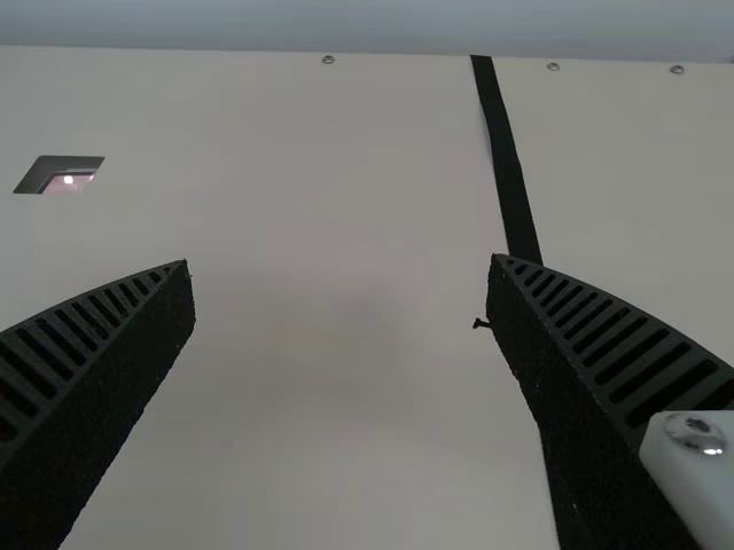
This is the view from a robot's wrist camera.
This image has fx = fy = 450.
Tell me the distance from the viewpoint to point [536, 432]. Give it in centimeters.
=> Estimated at 26.0 centimeters.
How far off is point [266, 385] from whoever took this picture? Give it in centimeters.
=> 27.7 centimeters or so.
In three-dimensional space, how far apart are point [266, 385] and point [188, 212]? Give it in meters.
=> Approximately 0.169 meters.
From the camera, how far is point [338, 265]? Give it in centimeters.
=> Point [338, 265] sits about 33.2 centimeters away.
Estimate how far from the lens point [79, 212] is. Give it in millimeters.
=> Its depth is about 366 millimeters.
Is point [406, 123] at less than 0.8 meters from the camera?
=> Yep.
